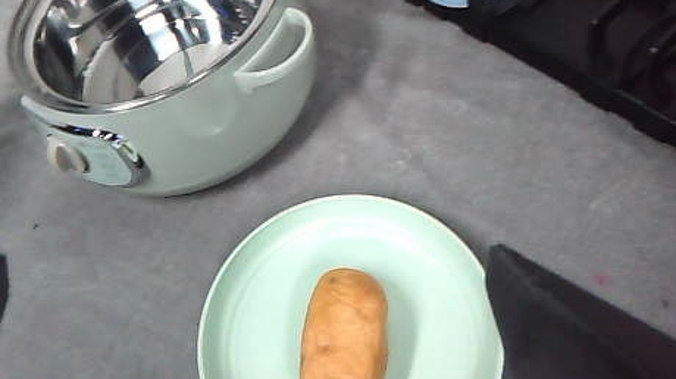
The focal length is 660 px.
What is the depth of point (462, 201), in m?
0.497
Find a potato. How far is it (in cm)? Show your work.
Location: (344, 347)
Opposite edges: (302, 339), (387, 343)
Size in the image = √((387 − 302)² + (343 − 339)²) = 85 px
Physical size ≈ 5.2 cm
Depth = focal length × physical size ÷ size in the image = 660 × 5.2 ÷ 85 = 40.4 cm
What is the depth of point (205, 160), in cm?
51.1
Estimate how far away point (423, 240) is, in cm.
47.0
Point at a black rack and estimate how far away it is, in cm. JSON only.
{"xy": [619, 37], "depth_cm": 52.6}
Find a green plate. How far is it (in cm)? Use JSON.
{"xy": [446, 350], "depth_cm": 43.0}
